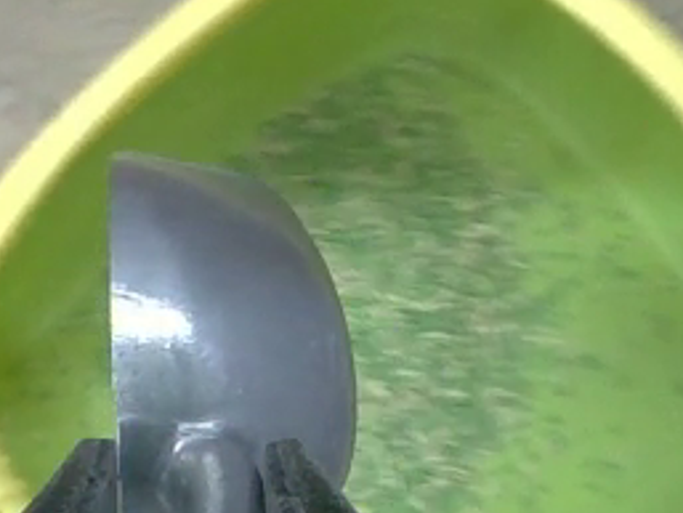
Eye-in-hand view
Roughly how far is pixel (x=522, y=378) from the litter at pixel (x=474, y=283) in the actual scene?
Answer:
4.5 cm.
dist the scoop bowl at pixel (x=232, y=307) to pixel (x=62, y=264)?
Answer:
31.0 cm.
Are the camera and the litter at pixel (x=474, y=283) separated by more than 27 cm? Answer yes or no.
Answer:
Yes.
From where this photo was taken, how far away is pixel (x=522, y=378)?
Answer:
45.1 cm.
